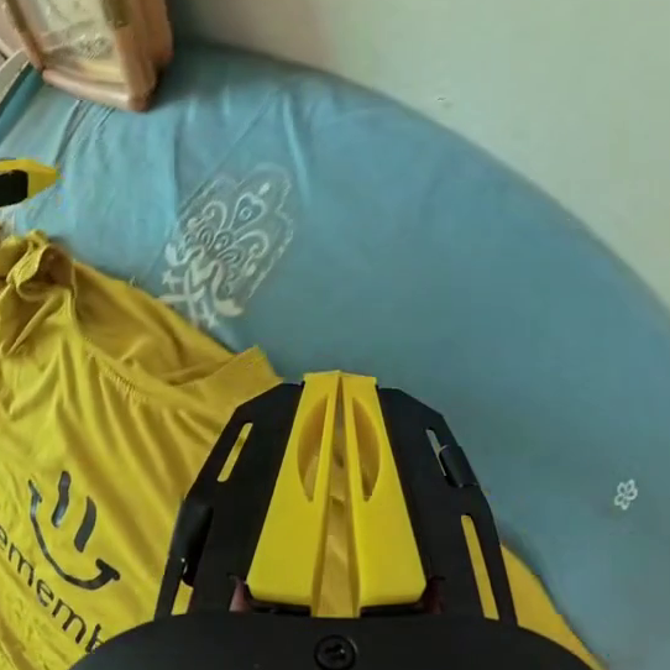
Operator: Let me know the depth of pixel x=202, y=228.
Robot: approximately 29.5 centimeters
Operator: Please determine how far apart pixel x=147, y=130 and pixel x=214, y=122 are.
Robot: approximately 9.4 centimeters
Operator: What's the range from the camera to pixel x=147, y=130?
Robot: approximately 33.8 centimeters
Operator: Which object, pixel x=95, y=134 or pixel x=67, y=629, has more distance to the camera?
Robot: pixel x=95, y=134
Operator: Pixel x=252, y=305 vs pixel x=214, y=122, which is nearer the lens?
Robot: pixel x=252, y=305
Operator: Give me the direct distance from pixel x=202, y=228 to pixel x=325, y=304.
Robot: approximately 13.8 centimeters
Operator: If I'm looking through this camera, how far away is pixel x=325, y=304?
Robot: approximately 26.6 centimeters
